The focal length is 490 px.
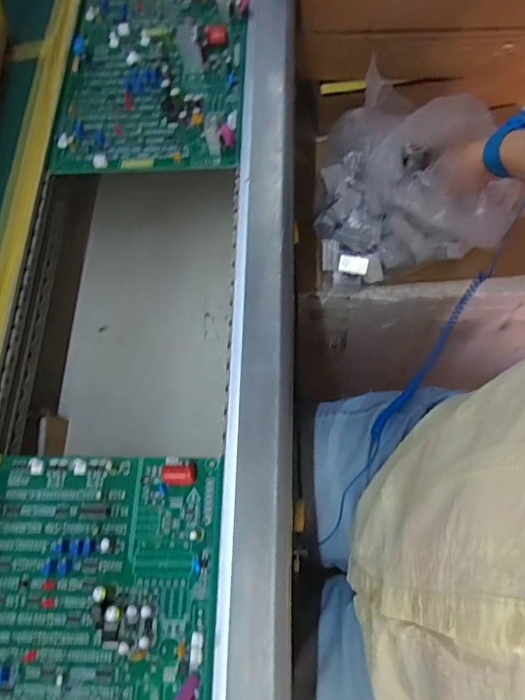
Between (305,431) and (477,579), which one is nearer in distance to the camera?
(477,579)

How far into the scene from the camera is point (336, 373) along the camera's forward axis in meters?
0.860

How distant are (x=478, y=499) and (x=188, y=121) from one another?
423mm

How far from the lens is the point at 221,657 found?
0.309 m

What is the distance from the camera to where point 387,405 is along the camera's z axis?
50.8 cm

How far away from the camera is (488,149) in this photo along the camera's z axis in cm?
52.1

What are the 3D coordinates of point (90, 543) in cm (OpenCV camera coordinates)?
(-12.1, 13.8, 34.8)

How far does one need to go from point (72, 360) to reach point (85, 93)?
0.898ft

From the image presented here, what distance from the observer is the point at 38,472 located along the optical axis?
37.7 centimetres

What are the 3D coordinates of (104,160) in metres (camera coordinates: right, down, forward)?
(-0.148, -0.179, 0.482)

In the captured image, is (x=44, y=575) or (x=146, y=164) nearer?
(x=44, y=575)

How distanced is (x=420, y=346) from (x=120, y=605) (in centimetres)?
57.9

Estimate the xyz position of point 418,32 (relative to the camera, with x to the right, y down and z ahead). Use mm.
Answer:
(204, -409, 639)

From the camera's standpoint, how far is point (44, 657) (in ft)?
1.076

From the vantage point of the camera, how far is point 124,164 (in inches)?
19.17

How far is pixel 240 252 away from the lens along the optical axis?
0.427 m

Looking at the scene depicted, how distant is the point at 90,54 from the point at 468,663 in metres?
0.631

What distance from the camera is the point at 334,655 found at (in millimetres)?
448

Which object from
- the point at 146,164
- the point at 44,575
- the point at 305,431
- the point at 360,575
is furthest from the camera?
the point at 305,431

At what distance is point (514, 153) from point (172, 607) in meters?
0.522

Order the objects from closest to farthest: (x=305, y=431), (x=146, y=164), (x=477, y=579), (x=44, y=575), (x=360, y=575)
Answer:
(x=477, y=579)
(x=44, y=575)
(x=360, y=575)
(x=146, y=164)
(x=305, y=431)

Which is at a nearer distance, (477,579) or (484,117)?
(477,579)

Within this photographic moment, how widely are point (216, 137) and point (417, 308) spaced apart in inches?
14.03
